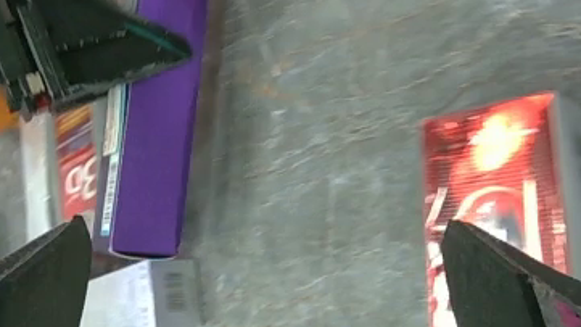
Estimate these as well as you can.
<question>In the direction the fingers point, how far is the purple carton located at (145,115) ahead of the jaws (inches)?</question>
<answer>6.6 in</answer>
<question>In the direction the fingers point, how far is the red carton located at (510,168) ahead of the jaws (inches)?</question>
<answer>2.4 in</answer>
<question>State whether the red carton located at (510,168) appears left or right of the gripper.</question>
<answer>right</answer>
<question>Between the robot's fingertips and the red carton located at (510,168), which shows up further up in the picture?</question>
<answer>the red carton located at (510,168)</answer>
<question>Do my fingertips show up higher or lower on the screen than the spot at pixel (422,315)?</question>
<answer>higher</answer>
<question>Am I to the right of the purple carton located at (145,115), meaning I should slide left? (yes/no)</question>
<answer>yes</answer>
